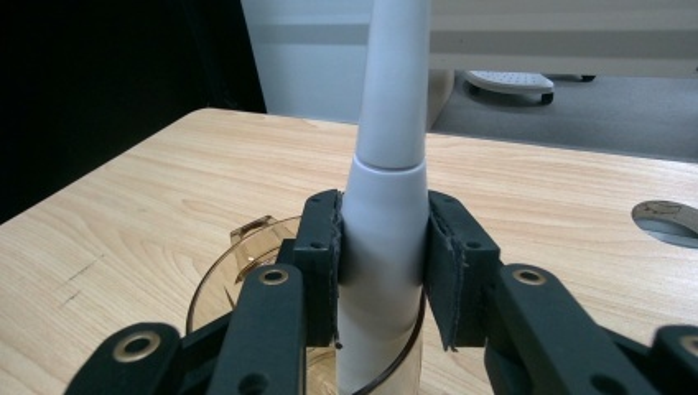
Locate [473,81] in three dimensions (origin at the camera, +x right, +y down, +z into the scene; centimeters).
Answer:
(58.1, -53.8, 165.9)

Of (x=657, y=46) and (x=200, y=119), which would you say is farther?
(x=657, y=46)

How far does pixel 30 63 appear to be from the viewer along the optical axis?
0.93m

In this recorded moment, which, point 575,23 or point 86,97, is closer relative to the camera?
point 575,23

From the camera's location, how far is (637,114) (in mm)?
1403

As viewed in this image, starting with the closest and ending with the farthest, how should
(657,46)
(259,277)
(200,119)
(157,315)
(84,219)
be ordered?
1. (259,277)
2. (157,315)
3. (84,219)
4. (200,119)
5. (657,46)

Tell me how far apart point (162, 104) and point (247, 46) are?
1.222ft

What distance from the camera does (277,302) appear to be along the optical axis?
63 mm

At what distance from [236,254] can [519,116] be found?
161.7 cm

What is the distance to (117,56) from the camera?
112.0 cm

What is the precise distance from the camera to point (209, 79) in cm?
134.6

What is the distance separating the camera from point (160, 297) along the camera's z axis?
0.829 feet

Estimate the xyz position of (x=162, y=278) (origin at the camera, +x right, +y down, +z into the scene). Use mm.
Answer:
(-139, 61, 267)

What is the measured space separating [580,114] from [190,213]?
5.290ft

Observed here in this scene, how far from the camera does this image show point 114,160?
43.4 cm

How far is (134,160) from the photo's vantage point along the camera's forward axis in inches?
16.69

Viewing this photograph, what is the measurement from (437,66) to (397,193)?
1.28 metres

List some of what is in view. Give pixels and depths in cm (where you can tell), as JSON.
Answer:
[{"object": "clear amber cup", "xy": [239, 272]}, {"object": "white electric toothbrush", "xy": [390, 140], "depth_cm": 8.0}]
